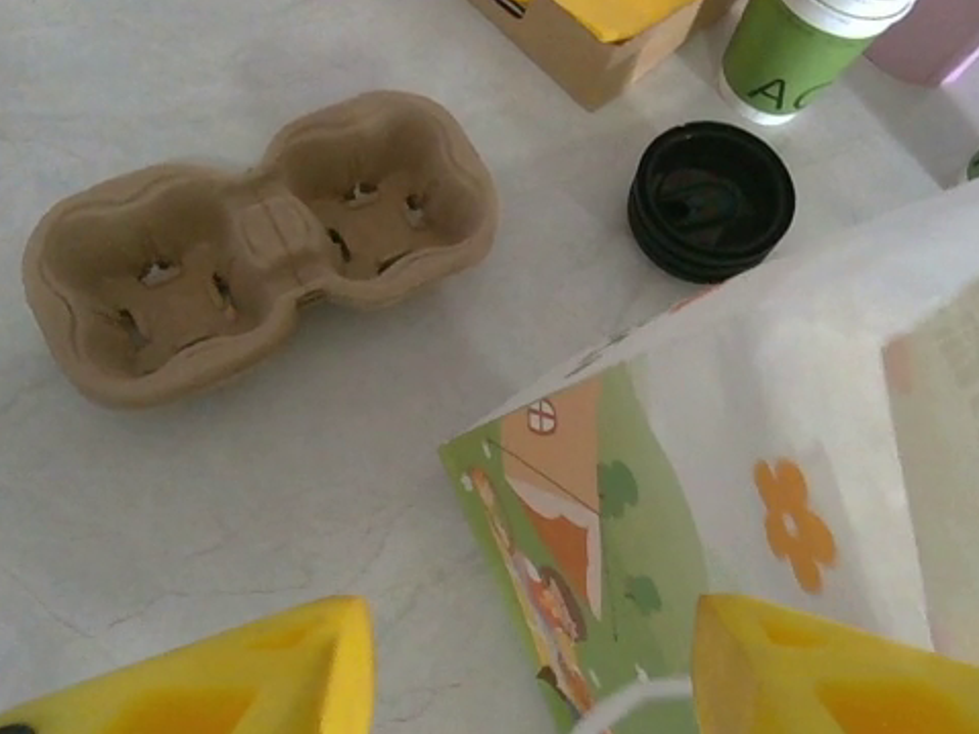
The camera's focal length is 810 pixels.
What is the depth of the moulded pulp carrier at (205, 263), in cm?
37.0
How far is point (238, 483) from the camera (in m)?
0.380
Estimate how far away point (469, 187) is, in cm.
40.4
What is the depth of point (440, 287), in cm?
44.2
